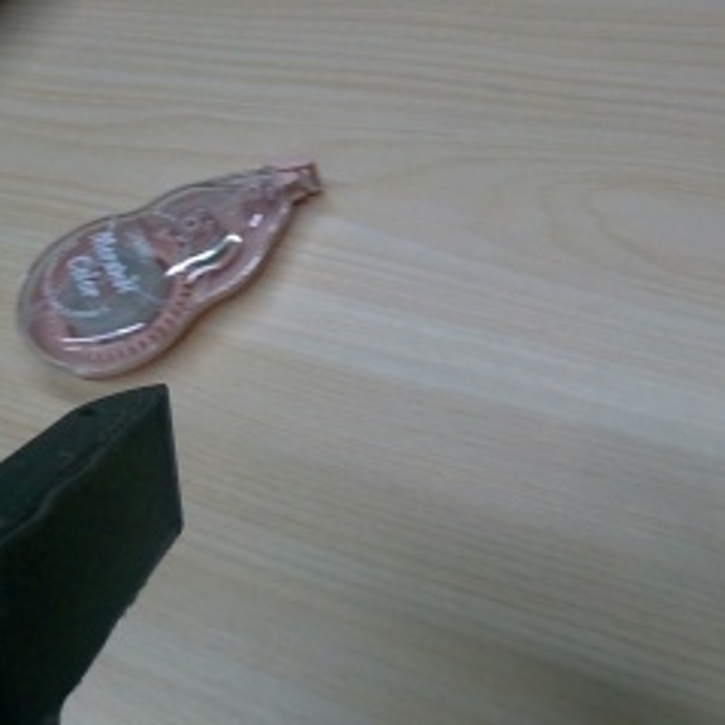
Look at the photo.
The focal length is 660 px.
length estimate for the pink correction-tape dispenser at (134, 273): 7.6 centimeters
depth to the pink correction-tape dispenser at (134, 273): 17.6 centimeters
